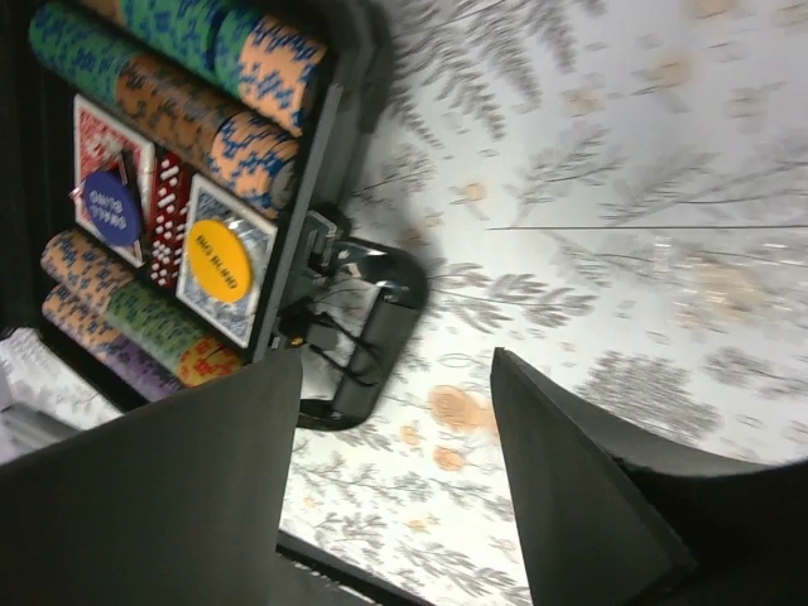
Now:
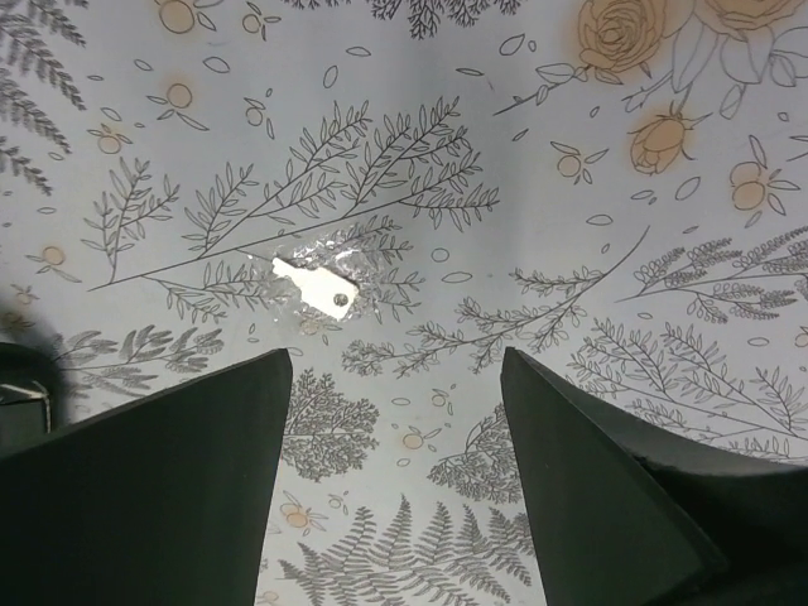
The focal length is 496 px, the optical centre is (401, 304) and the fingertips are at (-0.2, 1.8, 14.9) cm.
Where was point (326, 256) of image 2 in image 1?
[744, 259]
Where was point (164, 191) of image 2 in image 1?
[607, 159]
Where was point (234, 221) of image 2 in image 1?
[663, 202]
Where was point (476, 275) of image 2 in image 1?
out of view
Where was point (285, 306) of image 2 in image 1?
[676, 294]
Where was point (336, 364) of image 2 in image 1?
[700, 363]
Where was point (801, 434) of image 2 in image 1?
out of view
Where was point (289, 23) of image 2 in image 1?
out of view
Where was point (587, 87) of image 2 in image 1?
out of view
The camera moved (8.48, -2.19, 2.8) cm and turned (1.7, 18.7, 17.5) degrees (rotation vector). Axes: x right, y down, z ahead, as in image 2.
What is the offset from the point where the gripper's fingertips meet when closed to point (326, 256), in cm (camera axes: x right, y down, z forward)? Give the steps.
In image 1: (744, 259)
Lens distortion: small
Without the rotation = (744, 259) rotated by (-1.7, -18.7, -17.5) degrees = (522, 215)
Disparity in x = 522 - 326 = 196 px
Pixels from centre = 522 - 401 = 121 px
Depth = (focal length × move right - pixels from centre × move ahead) / disparity = (496 × 8.48 - 121 × 2.8) / 196 = (4206.08 - 338.8) / 196 = 3867.28 / 196 = 19.7 cm
Right of the camera = (x - centre x) × depth / focal length = (326 - 401) × 19.7 / 496 = -3.0 cm
Down from the camera = (y - centre y) × depth / focal length = (256 - 304) × 19.7 / 496 = -1.9 cm
From the fingertips = (right, down, depth) - fingertips = (-3.0, -1.9, 19.7) - (-0.2, 1.8, 14.9) = (-2.8, -3.7, 4.8) cm
Would the fingertips close on that exact spot? no
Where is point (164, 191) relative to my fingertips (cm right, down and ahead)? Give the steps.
In image 1: (607, 159)
Lens distortion: small
Without the rotation = (607, 159) rotated by (-1.7, -18.7, -17.5) degrees = (390, 155)
Disparity in x = 390 - 164 = 226 px
Pixels from centre = 390 - 401 = -11 px
Depth = (focal length × move right - pixels from centre × move ahead) / disparity = (496 × 8.48 - (-11) × 2.8) / 226 = (4206.08 - (-30.8)) / 226 = 4236.88 / 226 = 18.7 cm
Right of the camera = (x - centre x) × depth / focal length = (164 - 401) × 18.7 / 496 = -8.9 cm
Down from the camera = (y - centre y) × depth / focal length = (191 - 304) × 18.7 / 496 = -4.3 cm
From the fingertips = (right, down, depth) - fingertips = (-8.9, -4.3, 18.7) - (-0.2, 1.8, 14.9) = (-8.7, -6.1, 3.8) cm
Would the fingertips close on that exact spot? no
